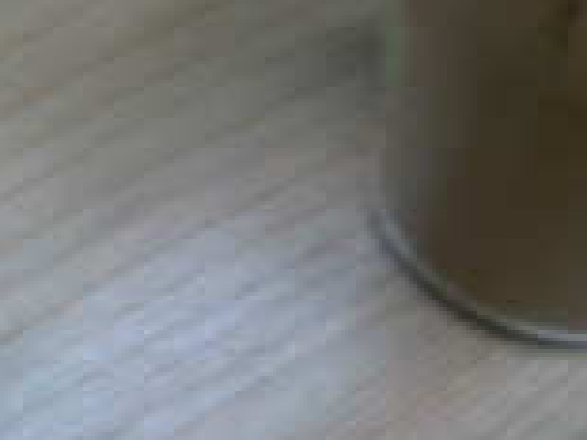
farther of the spot at pixel (1, 339) and the spot at pixel (301, 32): spot at pixel (301, 32)
the spot at pixel (384, 324) range from camera (inches): 4.0
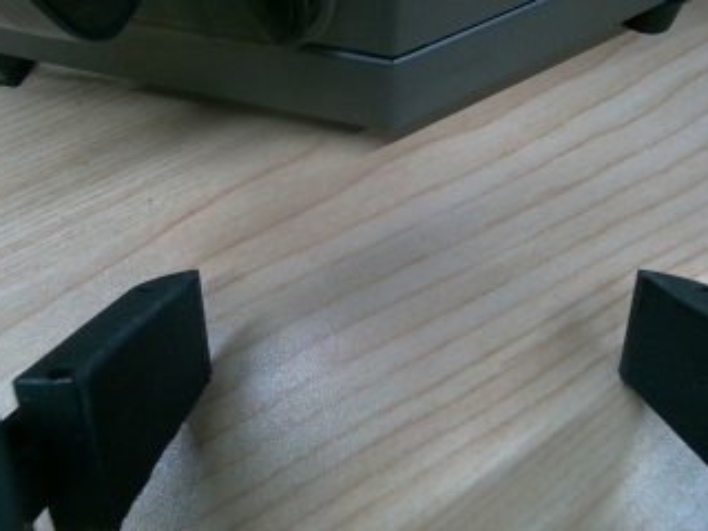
farther of the spot at pixel (370, 483) and the spot at pixel (113, 102): spot at pixel (113, 102)
the spot at pixel (660, 405) range from camera (inches): 2.8
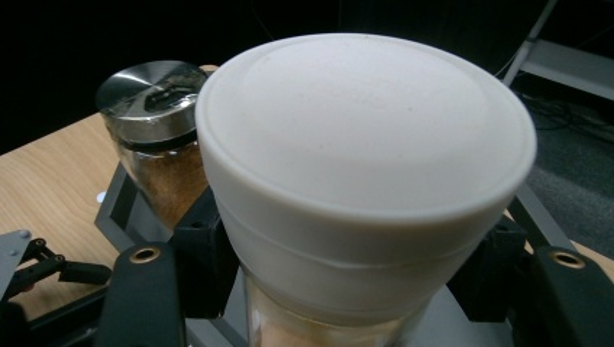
farther of the spot at pixel (113, 213) and the spot at pixel (323, 61): spot at pixel (113, 213)
the spot at pixel (25, 200) range from camera (inches): 14.4
